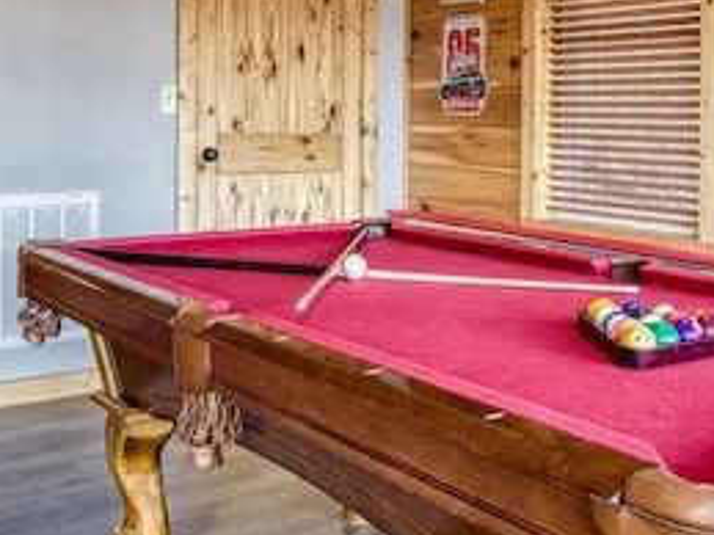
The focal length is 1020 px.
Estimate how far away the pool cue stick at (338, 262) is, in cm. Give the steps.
Edge pixels: (375, 223), (298, 313)
Physical size: about 24.4 cm
Apparent size = sqrt((375 - 298)^2 + (313 - 223)^2) = 118 px
Distance = focal length * physical size / apparent size = 1020 * 24.4 / 118 = 210.9 cm
